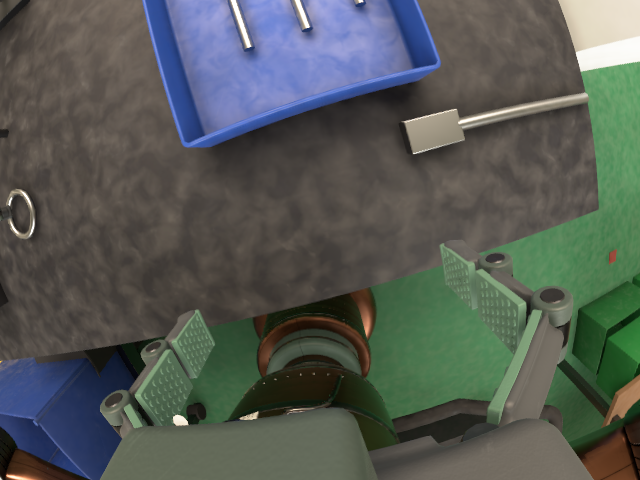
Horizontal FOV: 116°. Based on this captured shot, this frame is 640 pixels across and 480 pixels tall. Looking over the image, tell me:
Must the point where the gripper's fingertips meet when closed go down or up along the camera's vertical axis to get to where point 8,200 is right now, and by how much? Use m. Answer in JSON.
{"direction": "up", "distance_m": 0.118}

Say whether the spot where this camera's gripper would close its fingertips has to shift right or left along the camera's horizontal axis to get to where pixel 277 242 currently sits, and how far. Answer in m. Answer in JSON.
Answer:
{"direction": "left", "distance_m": 0.068}

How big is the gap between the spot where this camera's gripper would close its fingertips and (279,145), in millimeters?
341

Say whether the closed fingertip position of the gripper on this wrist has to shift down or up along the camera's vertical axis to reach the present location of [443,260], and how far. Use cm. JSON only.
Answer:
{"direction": "up", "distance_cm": 2.1}

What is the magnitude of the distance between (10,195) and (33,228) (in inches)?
4.01

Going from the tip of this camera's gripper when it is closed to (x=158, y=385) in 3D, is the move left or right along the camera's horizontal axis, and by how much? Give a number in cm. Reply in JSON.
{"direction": "left", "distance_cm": 6.9}

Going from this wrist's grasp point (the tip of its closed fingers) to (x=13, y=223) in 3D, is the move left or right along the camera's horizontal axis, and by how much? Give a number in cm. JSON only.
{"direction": "left", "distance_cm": 68.2}

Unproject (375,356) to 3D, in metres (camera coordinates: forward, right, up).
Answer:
(1.517, 0.282, -0.591)

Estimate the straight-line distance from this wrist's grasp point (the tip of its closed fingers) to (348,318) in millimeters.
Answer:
846

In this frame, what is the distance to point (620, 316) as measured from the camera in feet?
4.055

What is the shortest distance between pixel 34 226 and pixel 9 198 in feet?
0.336

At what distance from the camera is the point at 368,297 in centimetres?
121.5

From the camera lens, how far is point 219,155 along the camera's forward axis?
0.458 metres

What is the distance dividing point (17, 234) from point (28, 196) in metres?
0.101

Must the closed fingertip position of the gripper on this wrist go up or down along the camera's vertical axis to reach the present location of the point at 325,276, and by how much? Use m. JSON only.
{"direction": "down", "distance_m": 0.028}

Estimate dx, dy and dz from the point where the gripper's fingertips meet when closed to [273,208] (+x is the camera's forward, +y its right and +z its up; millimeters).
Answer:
(314, -72, 81)

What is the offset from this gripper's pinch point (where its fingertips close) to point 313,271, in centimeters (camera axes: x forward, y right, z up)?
(34.3, -1.1, -1.9)

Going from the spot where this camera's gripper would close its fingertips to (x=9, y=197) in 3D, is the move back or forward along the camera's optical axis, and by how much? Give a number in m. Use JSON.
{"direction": "forward", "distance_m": 0.276}

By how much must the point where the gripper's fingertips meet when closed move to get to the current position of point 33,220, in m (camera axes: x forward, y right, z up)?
(0.295, -0.592, 0.072)

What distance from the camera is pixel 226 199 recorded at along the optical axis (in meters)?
0.478
